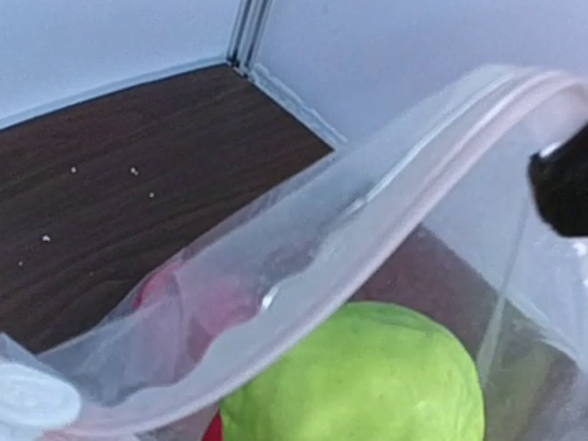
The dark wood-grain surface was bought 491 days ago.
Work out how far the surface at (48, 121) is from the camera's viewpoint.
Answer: About 48.8 centimeters
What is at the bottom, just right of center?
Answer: A rounded, light green object
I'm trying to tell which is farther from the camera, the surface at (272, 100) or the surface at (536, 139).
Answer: The surface at (272, 100)
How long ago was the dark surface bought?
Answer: 491 days ago
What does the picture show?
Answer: An open clear plastic bag with a rounded light green object and something red, over a dark wood-grain surface with pale walls behind.
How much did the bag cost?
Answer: I can't tell the bag's price from a photo.
